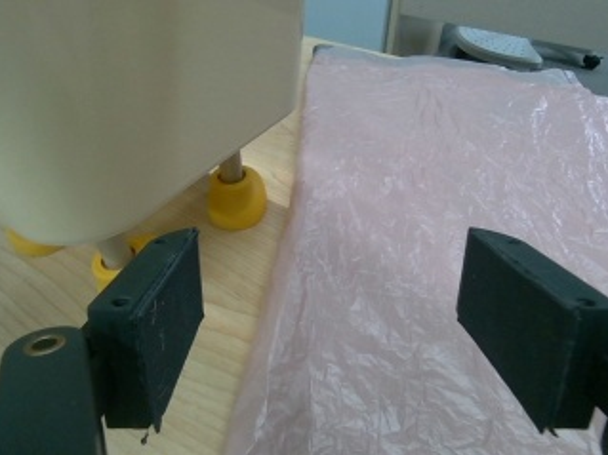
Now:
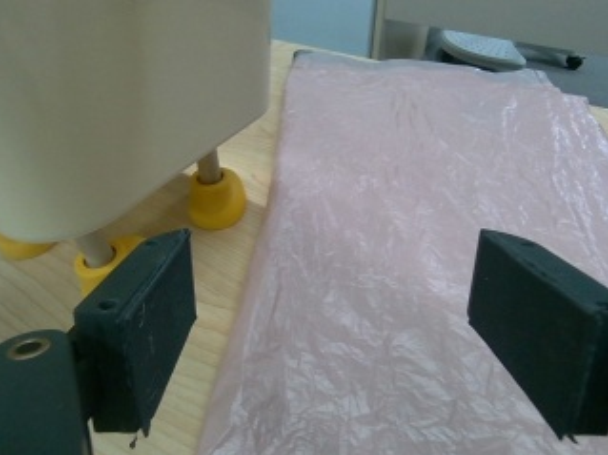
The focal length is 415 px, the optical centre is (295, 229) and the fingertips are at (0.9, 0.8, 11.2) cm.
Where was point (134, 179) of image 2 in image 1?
[157, 179]
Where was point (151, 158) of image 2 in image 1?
[176, 158]
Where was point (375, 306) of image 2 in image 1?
[403, 316]
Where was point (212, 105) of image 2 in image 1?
[243, 102]
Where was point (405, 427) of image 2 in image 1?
[438, 447]
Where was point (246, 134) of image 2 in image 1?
[270, 132]
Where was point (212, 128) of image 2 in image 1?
[239, 127]
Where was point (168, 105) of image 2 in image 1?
[199, 102]
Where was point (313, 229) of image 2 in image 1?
[338, 233]
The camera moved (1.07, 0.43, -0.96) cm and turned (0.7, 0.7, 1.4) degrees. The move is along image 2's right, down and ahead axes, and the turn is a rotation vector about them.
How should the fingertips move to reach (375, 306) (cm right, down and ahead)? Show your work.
Match in image 1: (403, 316)
Lens distortion: small
Without the rotation = (403, 316) rotated by (-0.7, -0.7, -1.4) degrees = (400, 318)
Parallax in x = 400 - 375 = 25 px
Pixels from centre = 400 - 295 = 105 px
Depth = (focal length * move right - pixels from centre * move ahead) / parallax = (415 * 1.07 - 105 * (-0.96)) / 25 = (444.05 - (-100.8)) / 25 = 544.85 / 25 = 21.8 cm
Right of the camera = (x - centre x) * depth / focal length = (375 - 295) * 21.8 / 415 = 4.2 cm
Down from the camera = (y - centre y) * depth / focal length = (306 - 229) * 21.8 / 415 = 4.0 cm
From the fingertips = (right, down, depth) - fingertips = (4.2, 4.0, 21.8) - (0.9, 0.8, 11.2) = (3.3, 3.2, 10.6) cm
Between the fingers? no
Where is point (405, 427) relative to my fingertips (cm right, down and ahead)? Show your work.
Match in image 1: (438, 447)
Lens distortion: small
Without the rotation = (438, 447) rotated by (-0.7, -0.7, -1.4) degrees = (439, 449)
Parallax in x = 439 - 405 = 34 px
Pixels from centre = 439 - 295 = 144 px
Depth = (focal length * move right - pixels from centre * move ahead) / parallax = (415 * 1.07 - 144 * (-0.96)) / 34 = (444.05 - (-138.24)) / 34 = 582.29 / 34 = 17.1 cm
Right of the camera = (x - centre x) * depth / focal length = (405 - 295) * 17.1 / 415 = 4.5 cm
Down from the camera = (y - centre y) * depth / focal length = (427 - 229) * 17.1 / 415 = 8.2 cm
From the fingertips = (right, down, depth) - fingertips = (4.5, 8.2, 17.1) - (0.9, 0.8, 11.2) = (3.6, 7.4, 5.9) cm
Between the fingers? no
